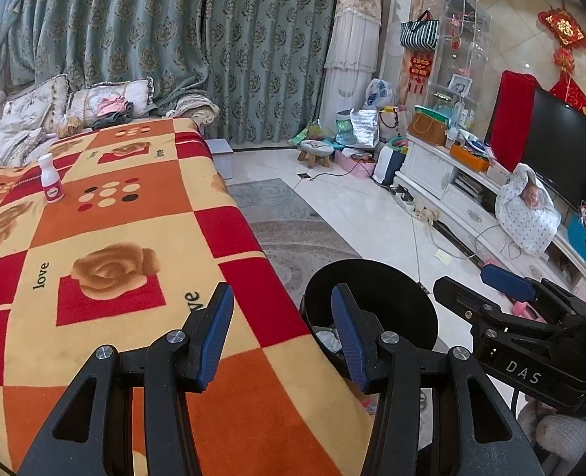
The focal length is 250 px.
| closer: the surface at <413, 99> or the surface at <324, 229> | surface at <324, 229> |
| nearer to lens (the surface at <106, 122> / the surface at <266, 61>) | surface at <106, 122> |
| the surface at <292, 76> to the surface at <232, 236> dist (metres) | 2.2 |
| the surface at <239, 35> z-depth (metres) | 1.5 |
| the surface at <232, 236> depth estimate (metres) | 0.4 |
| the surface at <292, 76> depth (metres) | 2.0 |
